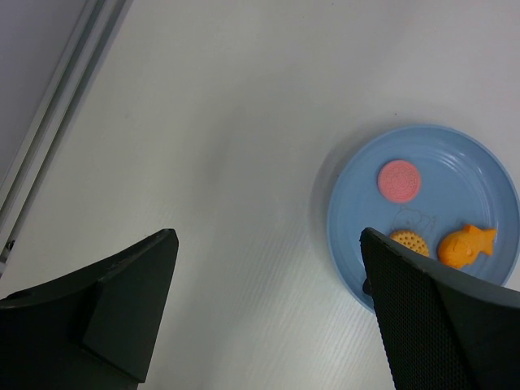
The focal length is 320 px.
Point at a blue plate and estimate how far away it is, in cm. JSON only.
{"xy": [466, 187], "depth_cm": 33.2}
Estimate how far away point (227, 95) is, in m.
0.329
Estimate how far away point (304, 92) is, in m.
0.332
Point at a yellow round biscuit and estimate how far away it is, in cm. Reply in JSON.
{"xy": [418, 241], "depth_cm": 32.3}
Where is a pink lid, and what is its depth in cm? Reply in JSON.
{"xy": [400, 176], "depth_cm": 32.7}
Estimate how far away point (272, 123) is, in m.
0.330
